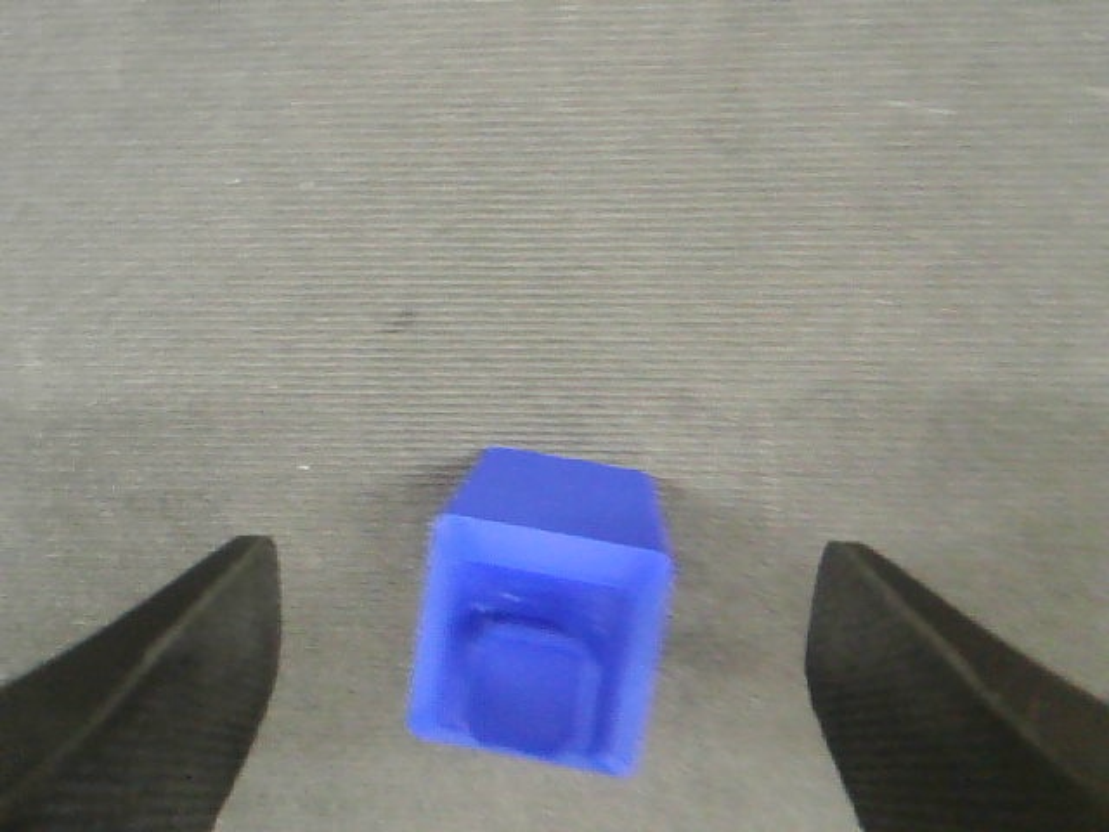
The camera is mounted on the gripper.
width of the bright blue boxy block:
4.4 cm.
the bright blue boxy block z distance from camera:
15.7 cm.
